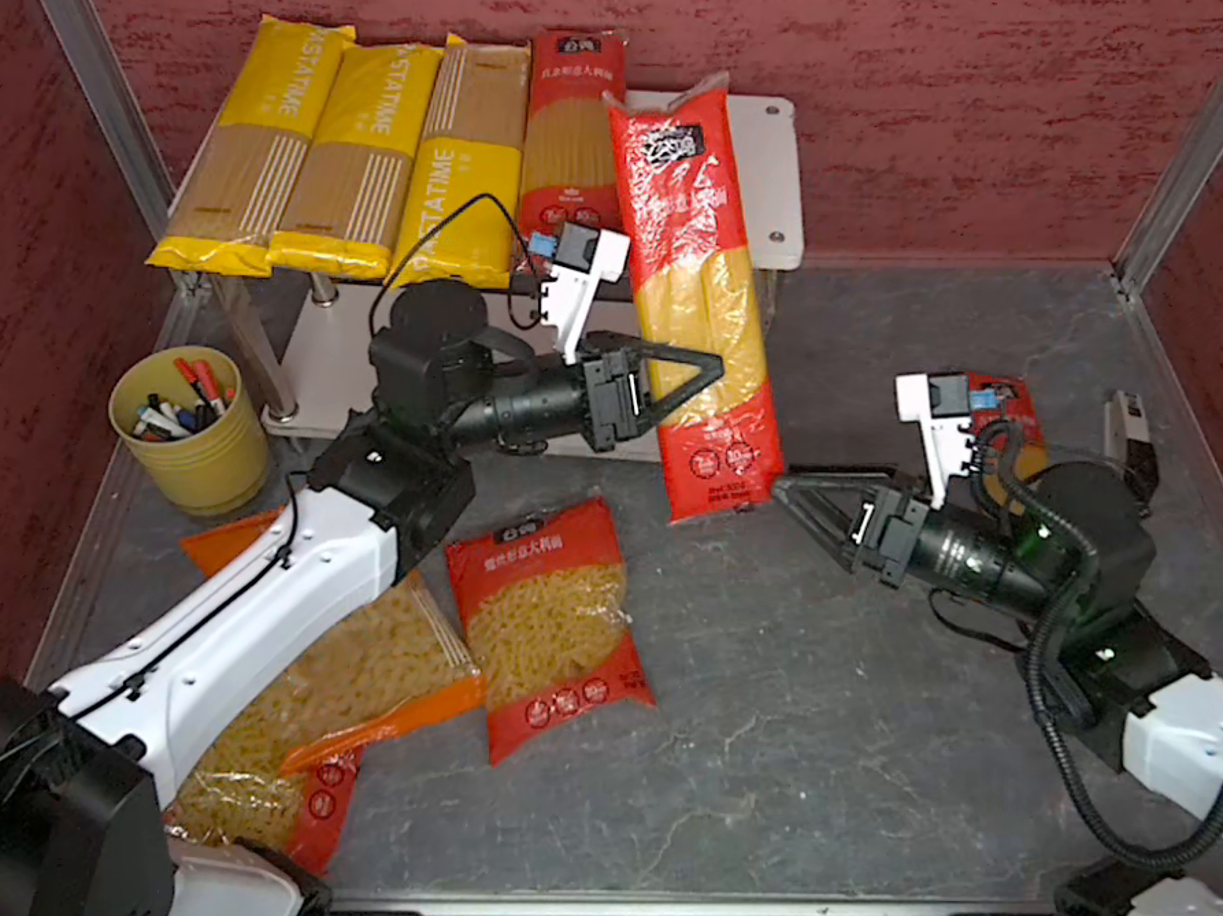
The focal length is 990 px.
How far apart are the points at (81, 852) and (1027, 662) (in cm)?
50.6
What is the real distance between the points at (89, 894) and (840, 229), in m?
1.03
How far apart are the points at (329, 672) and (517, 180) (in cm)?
45.8
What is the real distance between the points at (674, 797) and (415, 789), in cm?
22.0
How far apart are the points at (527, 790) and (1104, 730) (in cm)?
47.2
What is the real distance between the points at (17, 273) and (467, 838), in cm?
65.5
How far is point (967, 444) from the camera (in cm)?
67.0
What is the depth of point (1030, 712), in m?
0.60
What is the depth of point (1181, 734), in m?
0.54
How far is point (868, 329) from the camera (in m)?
1.19
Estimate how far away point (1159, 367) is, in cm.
120.4
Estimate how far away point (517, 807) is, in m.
0.84
